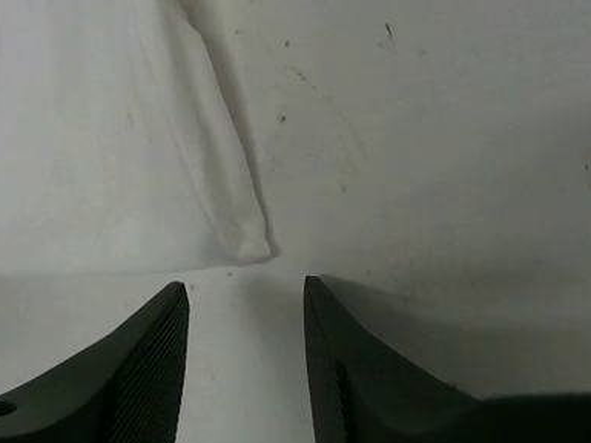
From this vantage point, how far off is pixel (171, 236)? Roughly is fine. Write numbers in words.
nineteen centimetres
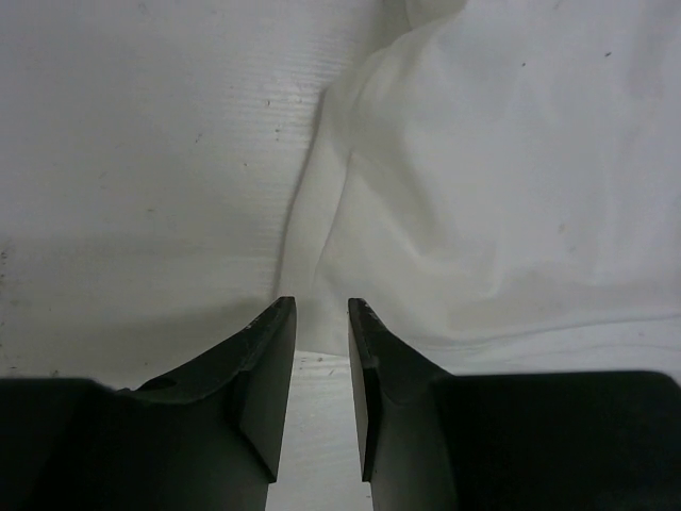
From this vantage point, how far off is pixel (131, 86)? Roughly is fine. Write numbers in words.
fourteen centimetres
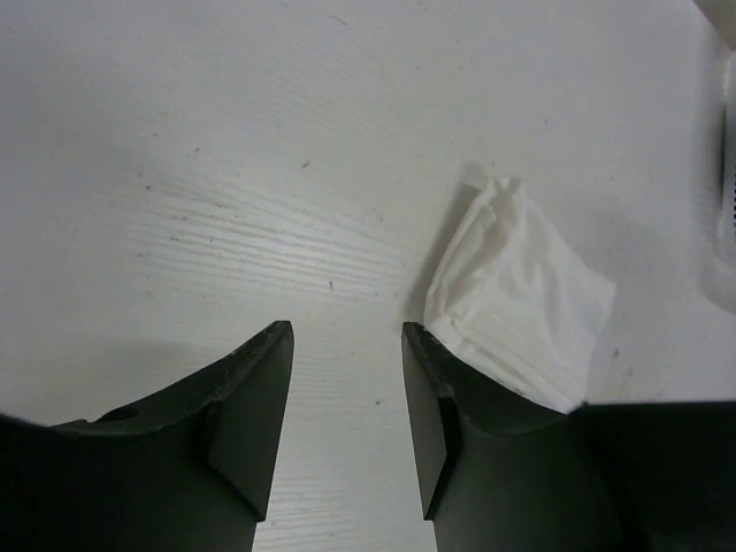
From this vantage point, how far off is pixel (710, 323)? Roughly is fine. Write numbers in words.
fifty-two centimetres
